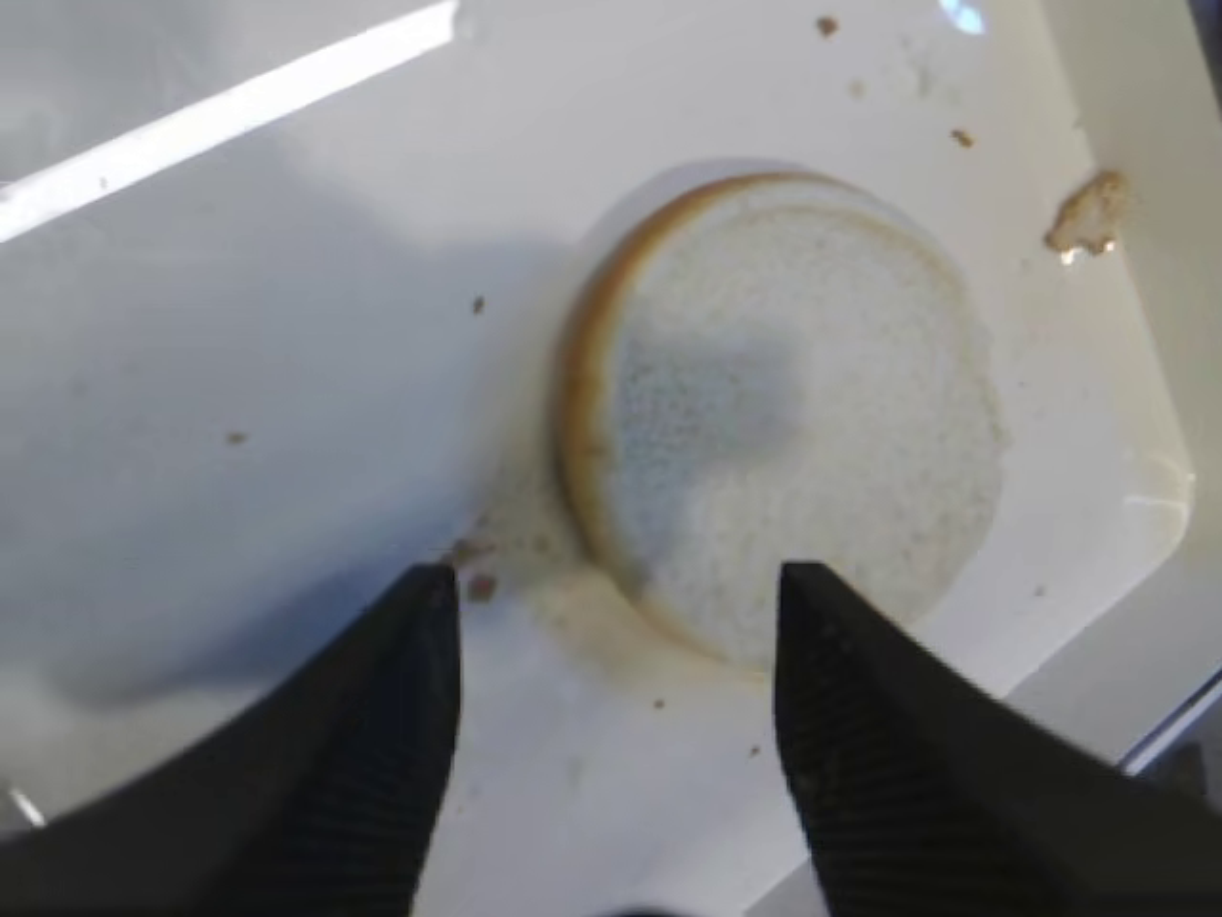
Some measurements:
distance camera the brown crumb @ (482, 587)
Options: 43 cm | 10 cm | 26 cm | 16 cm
16 cm

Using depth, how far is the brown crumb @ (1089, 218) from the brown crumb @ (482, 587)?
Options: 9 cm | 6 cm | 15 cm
15 cm

